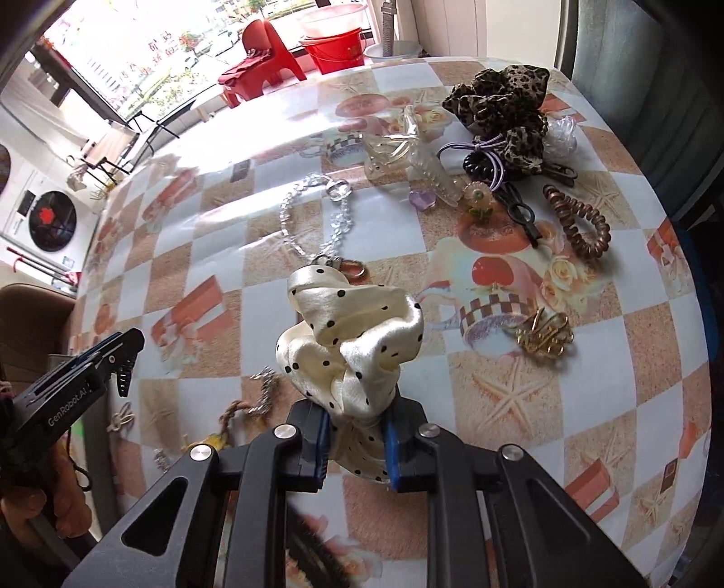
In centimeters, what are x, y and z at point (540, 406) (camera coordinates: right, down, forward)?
(10.4, 5.5, 12.4)

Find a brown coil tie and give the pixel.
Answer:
(579,222)

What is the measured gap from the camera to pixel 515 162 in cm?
14.6

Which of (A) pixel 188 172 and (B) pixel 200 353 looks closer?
(B) pixel 200 353

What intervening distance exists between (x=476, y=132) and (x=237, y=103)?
1.806 meters

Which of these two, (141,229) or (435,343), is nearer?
(435,343)

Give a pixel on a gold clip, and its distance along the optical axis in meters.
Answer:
(543, 335), 0.132 meters

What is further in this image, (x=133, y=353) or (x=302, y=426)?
(x=133, y=353)

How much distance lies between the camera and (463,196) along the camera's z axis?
6.63 inches

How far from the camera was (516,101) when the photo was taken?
136mm

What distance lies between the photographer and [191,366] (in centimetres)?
18.6

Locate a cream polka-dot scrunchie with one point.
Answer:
(353, 339)

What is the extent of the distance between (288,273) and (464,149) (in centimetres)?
16.4

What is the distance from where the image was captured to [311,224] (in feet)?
0.634

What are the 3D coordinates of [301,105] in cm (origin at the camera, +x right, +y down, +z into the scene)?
(-5.8, -22.0, 23.8)

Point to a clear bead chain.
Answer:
(312, 217)

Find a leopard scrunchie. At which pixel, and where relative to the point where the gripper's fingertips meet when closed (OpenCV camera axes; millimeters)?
(502, 109), offset (107, -183, 14)

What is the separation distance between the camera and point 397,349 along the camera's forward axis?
82 millimetres

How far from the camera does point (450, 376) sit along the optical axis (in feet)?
0.468

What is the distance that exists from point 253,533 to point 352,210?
190 mm

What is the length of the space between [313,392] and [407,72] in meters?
0.324

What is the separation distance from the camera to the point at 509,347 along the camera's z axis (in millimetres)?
139
